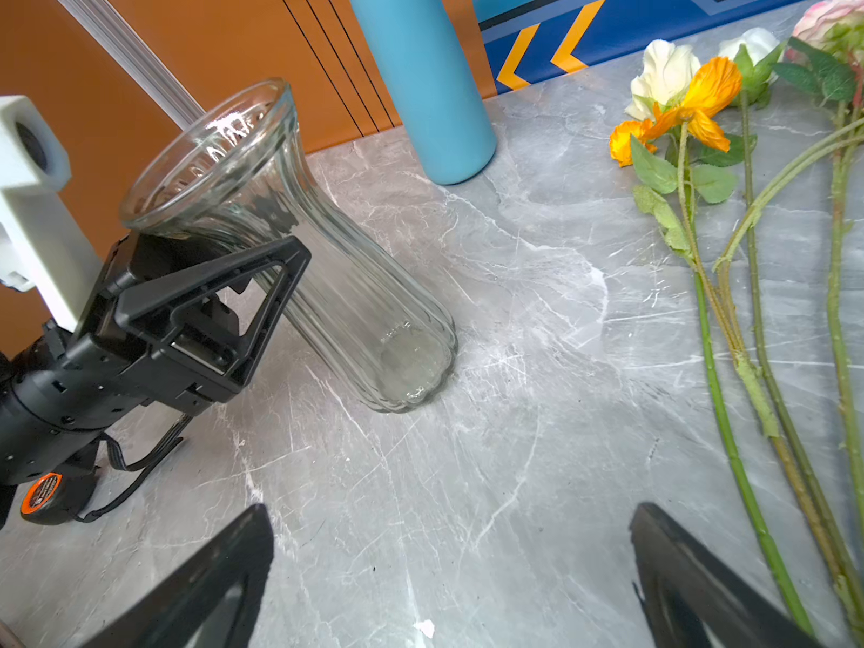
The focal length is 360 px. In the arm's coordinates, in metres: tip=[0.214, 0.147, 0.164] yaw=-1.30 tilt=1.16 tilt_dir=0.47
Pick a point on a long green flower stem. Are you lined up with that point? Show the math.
Long green flower stem: pixel (850, 592)
Spot straight below the gripper: (557, 568)
Offset right in the picture ≈ 0.126 m
Offset up in the picture ≈ -0.012 m
Picture right, in the arm's axes = (cos(yaw), sin(yaw)) = (cos(-1.30), sin(-1.30)) = (0.267, -0.964)
Picture up, in the arm's axes = (-sin(yaw), cos(yaw)) = (0.964, 0.267)
Move = offset right × picture right + offset up × picture up = 0.126 × (0.267, -0.964) + (-0.012) × (0.964, 0.267) = (0.022, -0.125) m
New position = tip + move = (0.214, 0.147) + (0.022, -0.125) = (0.236, 0.022) m
Distance to move = √(0.022² + (-0.125)²) = 0.127 m
Lined up (within 0.02 m)? 0.127 ≥ 0.02, so no
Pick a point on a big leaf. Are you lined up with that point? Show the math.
Big leaf: pixel (713, 181)
Spot straight below the gripper: (557, 568)
Offset right in the picture ≈ 0.169 m
Offset up in the picture ≈ 0.238 m
Picture right, in the arm's axes = (cos(yaw), sin(yaw)) = (cos(-1.30), sin(-1.30)) = (0.267, -0.964)
Picture up, in the arm's axes = (-sin(yaw), cos(yaw)) = (0.964, 0.267)
Move = offset right × picture right + offset up × picture up = 0.169 × (0.267, -0.964) + 0.238 × (0.964, 0.267) = (0.275, -0.099) m
New position = tip + move = (0.214, 0.147) + (0.275, -0.099) = (0.489, 0.048) m
Distance to move = √(0.275² + (-0.099)²) = 0.292 m
Lined up (within 0.02 m)? 0.292 ≥ 0.02, so no
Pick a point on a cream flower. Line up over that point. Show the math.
Cream flower: pixel (670, 63)
Spot straight below the gripper: (557, 568)
Offset right in the picture ≈ 0.175 m
Offset up in the picture ≈ 0.353 m
Picture right, in the arm's axes = (cos(yaw), sin(yaw)) = (cos(-1.30), sin(-1.30)) = (0.267, -0.964)
Picture up, in the arm's axes = (-sin(yaw), cos(yaw)) = (0.964, 0.267)
Move = offset right × picture right + offset up × picture up = 0.175 × (0.267, -0.964) + 0.353 × (0.964, 0.267) = (0.387, -0.074) m
New position = tip + move = (0.214, 0.147) + (0.387, -0.074) = (0.601, 0.073) m
Distance to move = √(0.387² + (-0.074)²) = 0.394 m
Lined up before moving (within 0.02 m)? 0.394 ≥ 0.02, so no
